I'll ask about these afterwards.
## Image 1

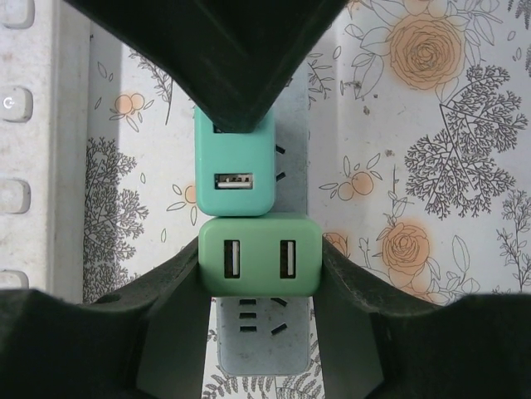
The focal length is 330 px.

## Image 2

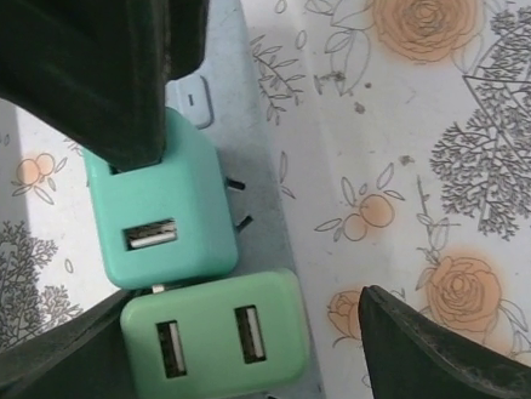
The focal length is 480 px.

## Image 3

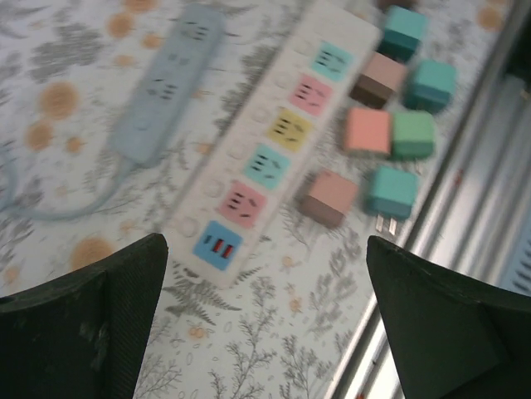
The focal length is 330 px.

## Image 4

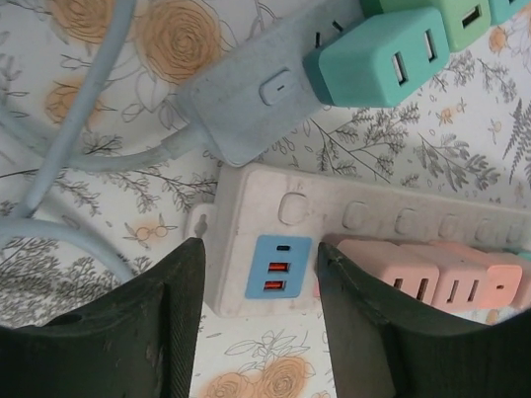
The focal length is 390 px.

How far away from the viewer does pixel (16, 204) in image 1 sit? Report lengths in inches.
5.8 inches

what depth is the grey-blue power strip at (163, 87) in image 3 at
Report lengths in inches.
12.4 inches

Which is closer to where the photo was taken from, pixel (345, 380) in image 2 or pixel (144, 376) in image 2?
pixel (144, 376) in image 2

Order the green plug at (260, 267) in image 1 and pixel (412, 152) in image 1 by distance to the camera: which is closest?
the green plug at (260, 267) in image 1

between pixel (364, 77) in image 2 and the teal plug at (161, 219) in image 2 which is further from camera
pixel (364, 77) in image 2

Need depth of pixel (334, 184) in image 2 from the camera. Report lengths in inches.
7.0 inches

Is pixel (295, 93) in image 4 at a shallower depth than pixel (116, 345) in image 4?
no

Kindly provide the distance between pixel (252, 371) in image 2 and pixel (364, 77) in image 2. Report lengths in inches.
4.9 inches

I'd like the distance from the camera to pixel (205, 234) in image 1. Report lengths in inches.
4.1 inches

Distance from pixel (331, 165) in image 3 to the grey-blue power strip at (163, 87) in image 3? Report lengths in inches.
7.3 inches

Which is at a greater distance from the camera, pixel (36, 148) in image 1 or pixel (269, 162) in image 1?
pixel (36, 148) in image 1

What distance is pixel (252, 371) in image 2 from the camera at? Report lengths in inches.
4.0 inches

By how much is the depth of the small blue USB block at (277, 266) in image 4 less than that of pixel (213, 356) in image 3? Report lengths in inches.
4.1 inches

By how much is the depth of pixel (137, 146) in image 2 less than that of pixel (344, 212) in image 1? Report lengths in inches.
3.0 inches

